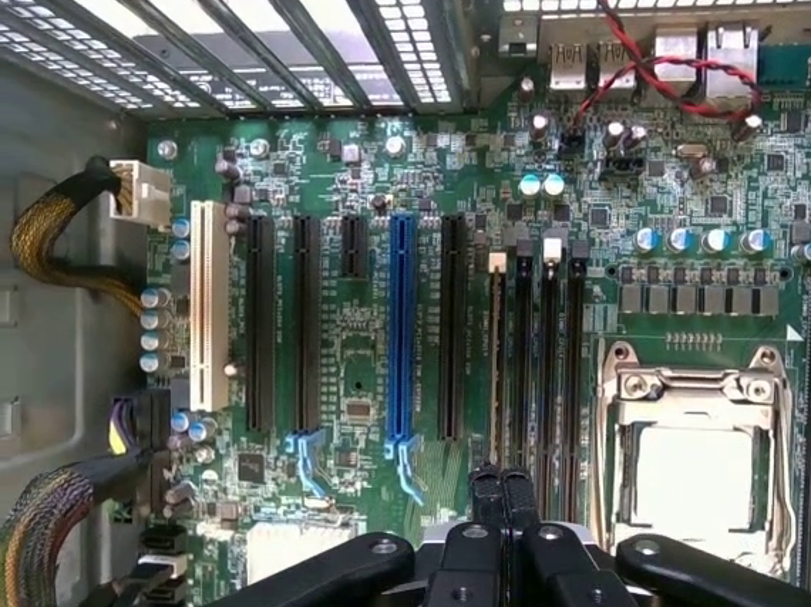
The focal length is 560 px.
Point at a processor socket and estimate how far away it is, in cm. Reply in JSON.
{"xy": [703, 439], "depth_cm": 21.6}
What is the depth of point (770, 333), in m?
0.219
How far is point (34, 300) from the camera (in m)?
0.198
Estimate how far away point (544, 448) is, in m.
0.227
